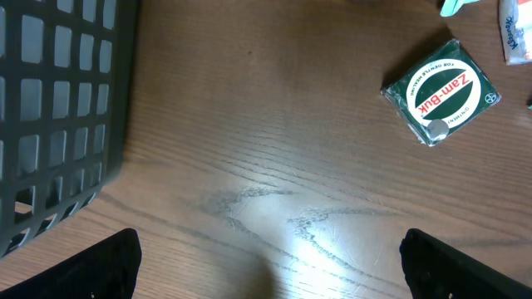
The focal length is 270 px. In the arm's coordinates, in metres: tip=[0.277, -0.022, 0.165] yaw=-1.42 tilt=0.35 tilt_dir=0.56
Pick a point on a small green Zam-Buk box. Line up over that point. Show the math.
Small green Zam-Buk box: pixel (444, 92)
Spot straight below the gripper: (292, 159)
Gap right in the picture ≈ 0.122 m
Gap up in the picture ≈ 0.063 m
Picture right, in the arm's axes = (cos(yaw), sin(yaw)) = (cos(-1.42), sin(-1.42)) = (0.150, -0.989)
Picture up, in the arm's axes = (-sin(yaw), cos(yaw)) = (0.989, 0.150)
Move = gap right * picture right + gap up * picture up = 0.122 * (0.150, -0.989) + 0.063 * (0.989, 0.150) = (0.081, -0.111) m
Goal = tip + move = (0.277, -0.022) + (0.081, -0.111) = (0.358, -0.133) m
Length of the move = sqrt(0.081^2 + (-0.111)^2) = 0.137 m
Lined up already (within 0.02 m)? 0.137 >= 0.02, so no
